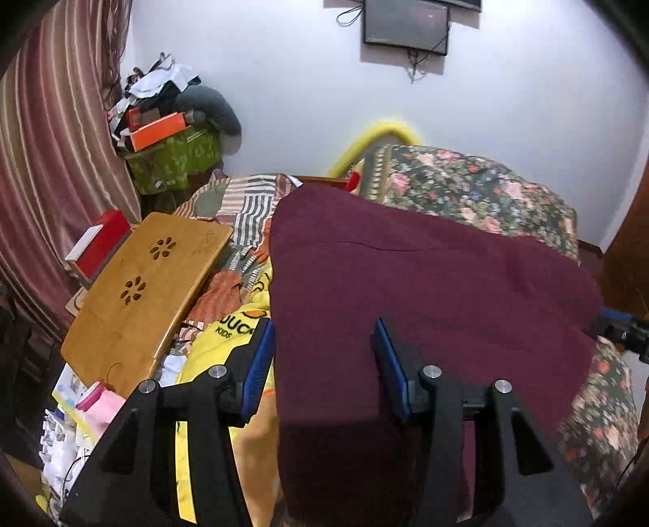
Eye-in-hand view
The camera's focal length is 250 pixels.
Operator: So how far away from us is pixel (248, 186) in this picture?
Robot: 807 mm.
Operator: If I'm looking through this camera, how far away is pixel (472, 138)?
Robot: Maybe 1054 mm.
Operator: Estimate the camera's range to pixel (364, 92).
Robot: It's about 1025 mm away.
